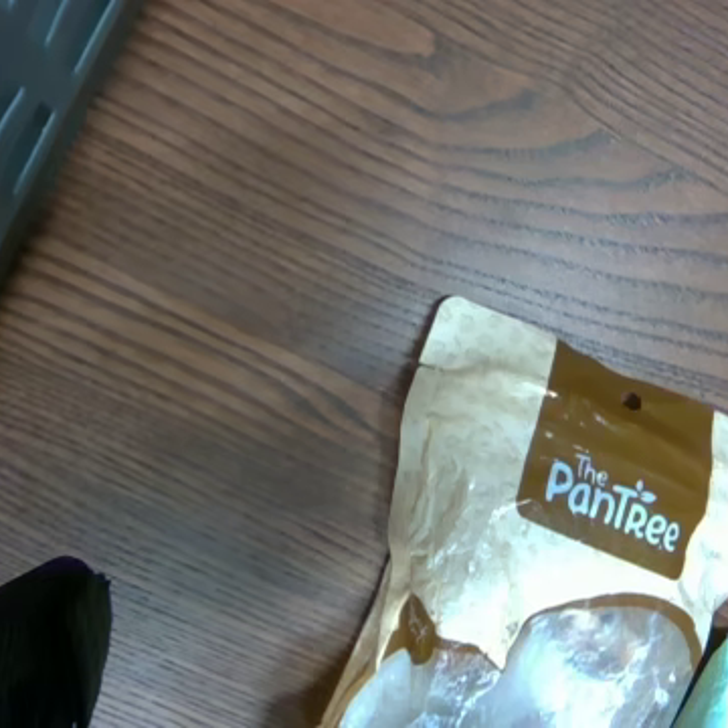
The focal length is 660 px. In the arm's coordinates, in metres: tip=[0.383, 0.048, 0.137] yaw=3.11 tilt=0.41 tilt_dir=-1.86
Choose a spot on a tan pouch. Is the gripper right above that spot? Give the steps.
Tan pouch: pixel (593, 498)
Going straight down, the gripper lands at: (366, 436)
Gap right in the image ≈ 0.073 m
Gap up in the image ≈ -0.017 m
Image right, in the arm's axes = (cos(yaw), sin(yaw)) = (cos(3.11), sin(3.11)) = (-1.000, 0.032)
Image up, in the arm's axes = (-sin(yaw), cos(yaw)) = (-0.032, -1.000)
Move = gap right × image right + gap up × image up = 0.073 × (-1.000, 0.032) + (-0.017) × (-0.032, -1.000) = (-0.072, 0.019) m
Goal = tip + move = (0.383, 0.048) + (-0.072, 0.019) = (0.311, 0.067) m
Distance to move = √((-0.072)² + 0.019²) = 0.074 m
Lined up (within 0.02 m)? 0.074 ≥ 0.02, so no
